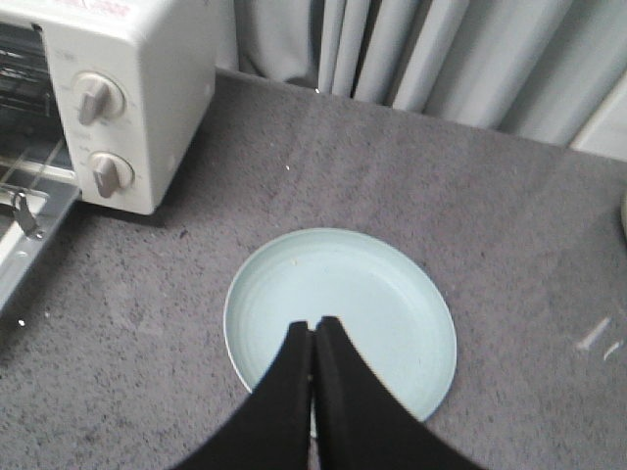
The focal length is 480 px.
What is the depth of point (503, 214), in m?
0.577
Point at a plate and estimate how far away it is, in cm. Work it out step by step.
Position in the image: (310, 274)
Opposite edges: (227, 298), (455, 337)
Size in pixels = sqrt((455 - 227)^2 + (337 - 298)^2) = 231 px
Actual size: about 20.1 cm
Depth = focal length * actual size / size in pixels = 480 * 20.1 / 231 = 41.8 cm
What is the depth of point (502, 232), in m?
0.556
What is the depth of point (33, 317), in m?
0.386
